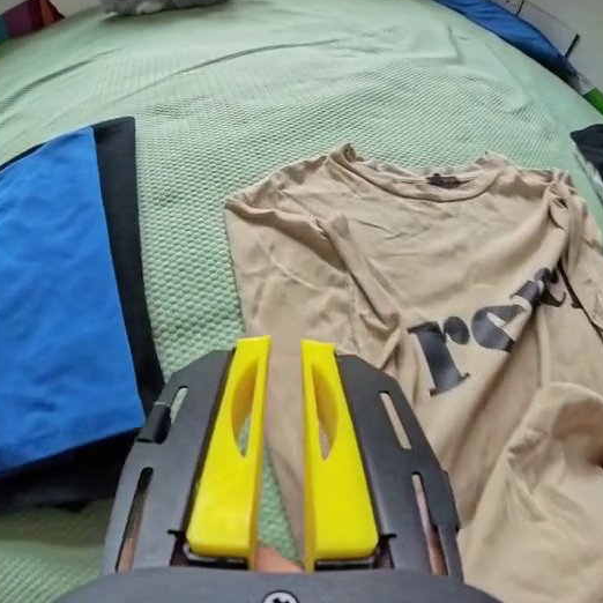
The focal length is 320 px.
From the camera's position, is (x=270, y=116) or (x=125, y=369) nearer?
(x=125, y=369)

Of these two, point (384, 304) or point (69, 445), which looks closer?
point (69, 445)

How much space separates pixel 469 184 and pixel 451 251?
11.5 cm

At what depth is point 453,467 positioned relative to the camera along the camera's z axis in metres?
0.221

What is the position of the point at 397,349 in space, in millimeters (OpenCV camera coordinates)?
(80, 38, 258)

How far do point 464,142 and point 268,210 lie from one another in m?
0.310

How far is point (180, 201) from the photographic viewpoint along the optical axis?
1.003 feet

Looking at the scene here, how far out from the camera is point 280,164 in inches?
13.60

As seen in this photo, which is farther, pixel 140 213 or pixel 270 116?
pixel 270 116

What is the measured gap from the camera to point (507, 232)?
1.087ft

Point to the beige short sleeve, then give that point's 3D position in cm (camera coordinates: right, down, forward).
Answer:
(467, 319), at (15.3, 1.2, 27.9)

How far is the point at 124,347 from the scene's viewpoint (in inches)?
7.86

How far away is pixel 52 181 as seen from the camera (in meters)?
0.254

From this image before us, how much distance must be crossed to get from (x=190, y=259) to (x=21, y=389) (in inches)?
6.83

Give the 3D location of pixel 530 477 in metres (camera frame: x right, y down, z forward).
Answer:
(0.210, 0.147, 0.219)

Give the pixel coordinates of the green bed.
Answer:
(269,65)

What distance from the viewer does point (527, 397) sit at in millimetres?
243

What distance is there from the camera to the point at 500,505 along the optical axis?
0.679 feet

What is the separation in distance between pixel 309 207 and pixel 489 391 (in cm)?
23.8
